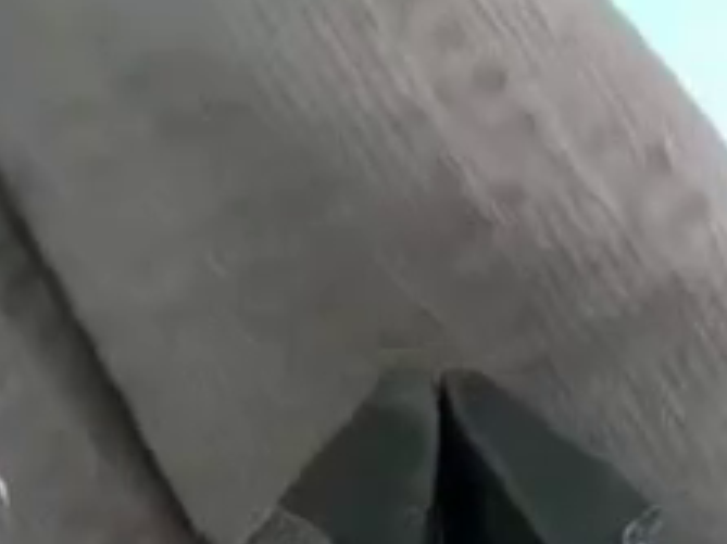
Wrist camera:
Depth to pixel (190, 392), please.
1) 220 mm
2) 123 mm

2)

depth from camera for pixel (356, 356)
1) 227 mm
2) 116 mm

2)

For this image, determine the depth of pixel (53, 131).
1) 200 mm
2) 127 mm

2)

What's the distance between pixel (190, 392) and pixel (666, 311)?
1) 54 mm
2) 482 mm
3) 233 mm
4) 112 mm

1)

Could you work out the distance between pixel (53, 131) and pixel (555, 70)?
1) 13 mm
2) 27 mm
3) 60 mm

3)

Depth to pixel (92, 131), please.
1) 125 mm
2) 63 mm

1)

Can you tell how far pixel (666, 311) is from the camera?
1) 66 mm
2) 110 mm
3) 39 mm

2)

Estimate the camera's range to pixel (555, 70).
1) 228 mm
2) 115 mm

2)

